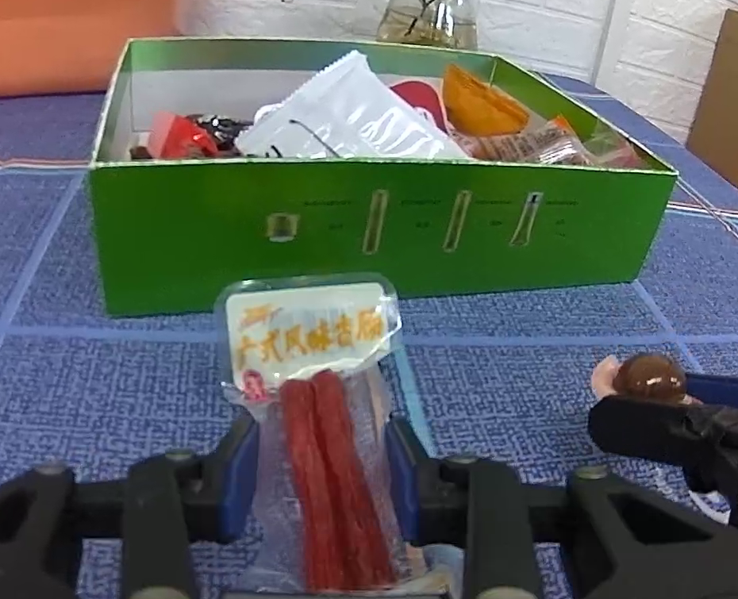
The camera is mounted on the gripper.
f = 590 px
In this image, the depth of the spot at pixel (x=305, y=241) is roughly 234 millimetres.
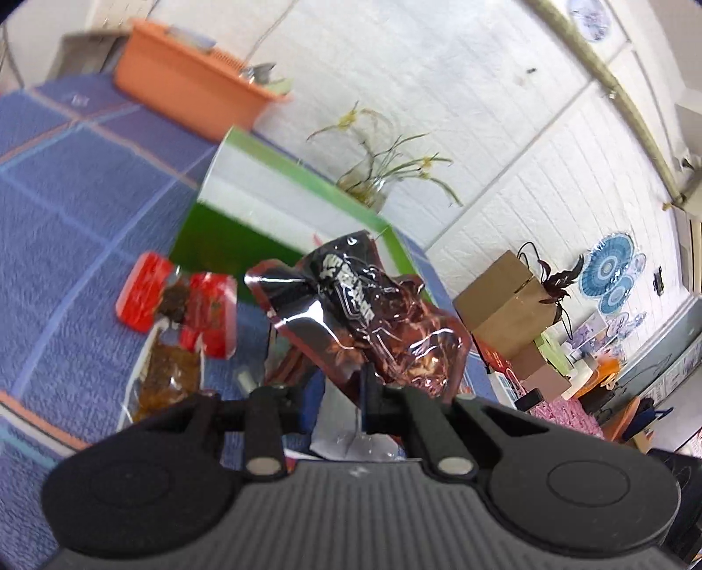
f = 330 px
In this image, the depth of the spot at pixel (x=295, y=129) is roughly 662 millimetres.
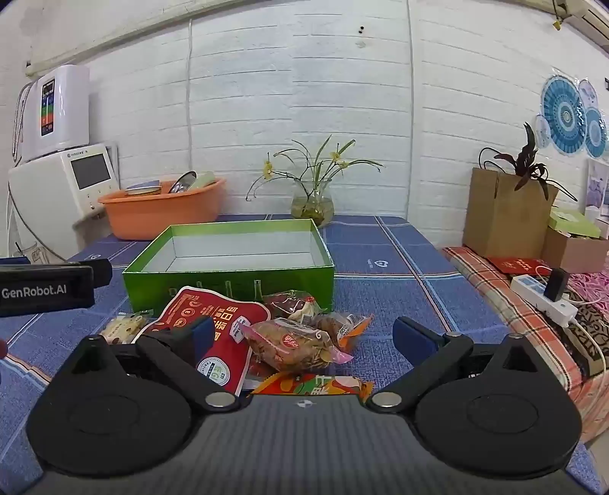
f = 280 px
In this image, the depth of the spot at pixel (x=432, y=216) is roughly 830 millimetres.
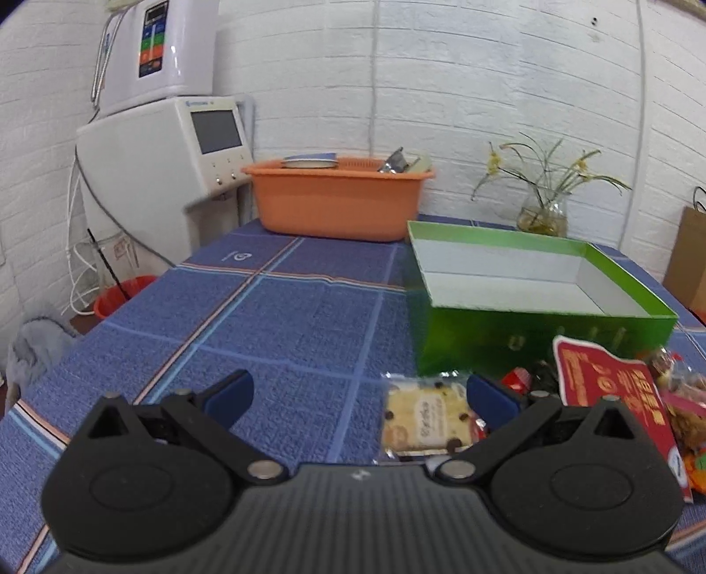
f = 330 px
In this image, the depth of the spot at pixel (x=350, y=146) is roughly 696 millimetres.
